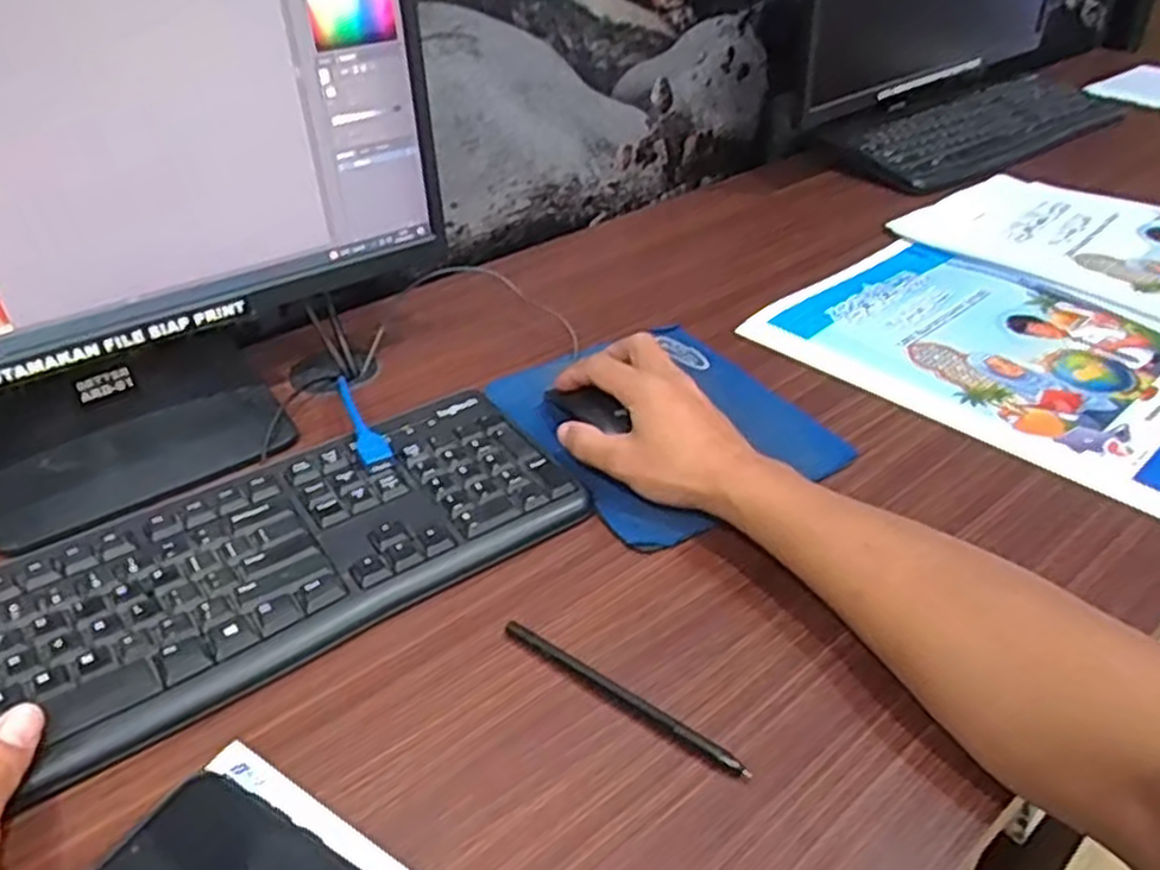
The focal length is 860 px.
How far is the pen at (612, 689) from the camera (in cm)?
40.9
